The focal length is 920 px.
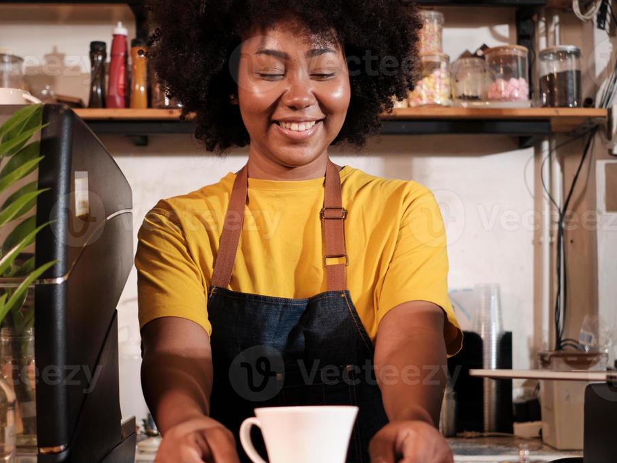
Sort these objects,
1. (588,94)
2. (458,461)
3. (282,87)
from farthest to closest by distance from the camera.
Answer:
(588,94) > (458,461) > (282,87)

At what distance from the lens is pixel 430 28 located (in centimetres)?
267

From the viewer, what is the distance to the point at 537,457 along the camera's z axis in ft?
7.71

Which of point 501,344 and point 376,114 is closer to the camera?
point 376,114

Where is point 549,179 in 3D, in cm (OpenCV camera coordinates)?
(74, -16, 282)

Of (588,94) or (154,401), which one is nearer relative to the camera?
(154,401)

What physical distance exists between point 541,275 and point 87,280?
74.2 inches

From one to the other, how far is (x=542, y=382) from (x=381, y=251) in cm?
145

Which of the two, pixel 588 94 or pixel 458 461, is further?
pixel 588 94

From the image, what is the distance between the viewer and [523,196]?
2.83 m

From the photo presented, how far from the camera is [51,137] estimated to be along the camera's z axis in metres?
1.14

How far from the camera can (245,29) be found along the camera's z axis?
1489 mm

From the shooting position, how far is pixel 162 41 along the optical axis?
1654 mm

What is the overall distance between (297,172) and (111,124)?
1.28 metres

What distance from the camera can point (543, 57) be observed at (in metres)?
2.74

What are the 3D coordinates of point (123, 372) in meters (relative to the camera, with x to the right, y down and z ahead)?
(-0.56, 0.43, 2.77)

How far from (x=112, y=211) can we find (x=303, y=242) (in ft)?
1.00

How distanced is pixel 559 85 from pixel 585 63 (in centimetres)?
17

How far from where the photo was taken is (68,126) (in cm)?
115

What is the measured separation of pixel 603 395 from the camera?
3.91 feet

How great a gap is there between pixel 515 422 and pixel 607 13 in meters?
1.26

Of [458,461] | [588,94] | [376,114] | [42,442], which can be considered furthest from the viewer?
[588,94]

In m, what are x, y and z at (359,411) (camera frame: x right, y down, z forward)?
(0.08, 0.28, 1.43)
